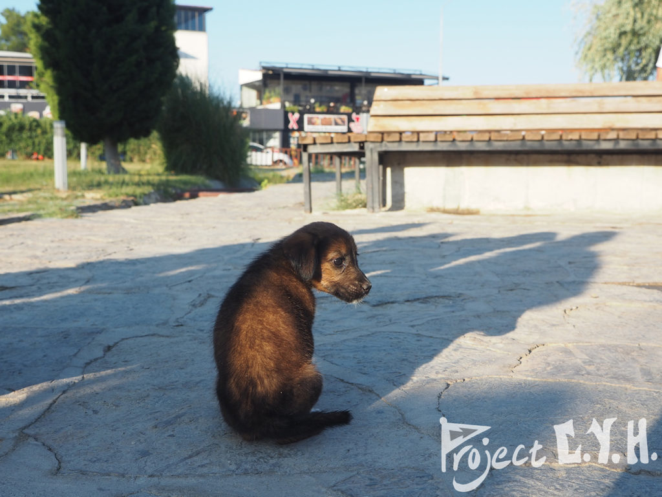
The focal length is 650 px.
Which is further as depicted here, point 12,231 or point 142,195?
point 142,195

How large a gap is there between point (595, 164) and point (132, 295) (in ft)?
24.3

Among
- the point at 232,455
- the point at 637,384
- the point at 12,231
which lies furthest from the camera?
the point at 12,231

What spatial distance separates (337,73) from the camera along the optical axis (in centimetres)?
5466

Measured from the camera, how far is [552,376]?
3.16 meters

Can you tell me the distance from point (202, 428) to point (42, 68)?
16998mm

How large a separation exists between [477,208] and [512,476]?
8.32 m

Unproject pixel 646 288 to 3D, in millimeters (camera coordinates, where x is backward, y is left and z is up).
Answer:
(-5023, -2422, -310)

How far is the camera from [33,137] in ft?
94.8

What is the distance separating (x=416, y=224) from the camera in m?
8.86

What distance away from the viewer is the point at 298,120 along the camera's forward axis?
42750 mm

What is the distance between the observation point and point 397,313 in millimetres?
4426

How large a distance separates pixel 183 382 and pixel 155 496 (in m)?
1.15

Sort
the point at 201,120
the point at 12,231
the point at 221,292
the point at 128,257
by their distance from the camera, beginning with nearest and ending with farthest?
the point at 221,292
the point at 128,257
the point at 12,231
the point at 201,120

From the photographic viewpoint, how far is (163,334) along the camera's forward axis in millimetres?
4039

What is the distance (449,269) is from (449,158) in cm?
459

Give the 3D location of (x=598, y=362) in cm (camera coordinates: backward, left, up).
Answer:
(-336, -138, -59)

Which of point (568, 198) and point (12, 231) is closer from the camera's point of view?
point (12, 231)

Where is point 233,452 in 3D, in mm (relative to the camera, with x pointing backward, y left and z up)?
(-2477, 371, -770)

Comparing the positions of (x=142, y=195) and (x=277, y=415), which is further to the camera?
(x=142, y=195)

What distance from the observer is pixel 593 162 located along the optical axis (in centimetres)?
977

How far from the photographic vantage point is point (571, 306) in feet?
15.1

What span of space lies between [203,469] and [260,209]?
950 cm
